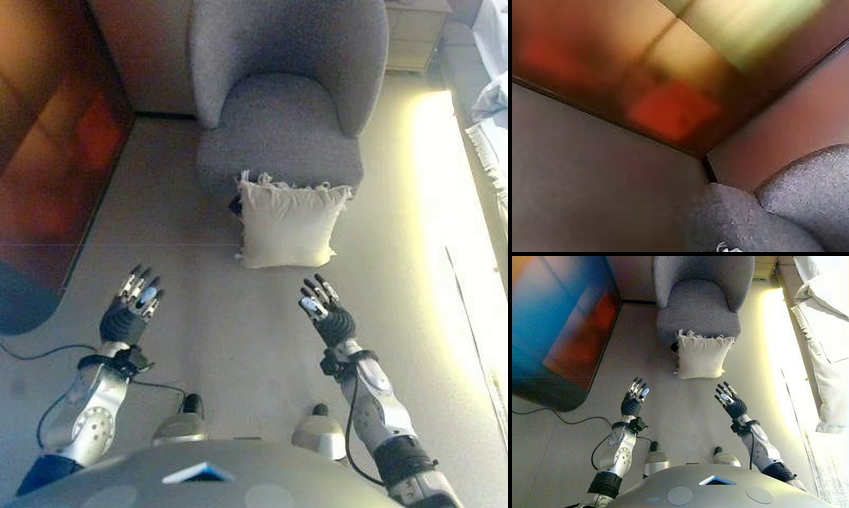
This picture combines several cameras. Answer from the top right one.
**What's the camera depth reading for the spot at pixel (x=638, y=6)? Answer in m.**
I'd estimate 1.20 metres.

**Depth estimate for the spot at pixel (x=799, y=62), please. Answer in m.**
The camera is 1.56 metres from the spot at pixel (x=799, y=62).

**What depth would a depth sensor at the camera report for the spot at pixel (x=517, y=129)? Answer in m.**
Somewhere near 1.09 metres.

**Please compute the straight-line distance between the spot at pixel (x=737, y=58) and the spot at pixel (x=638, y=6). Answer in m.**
approx 0.41 metres

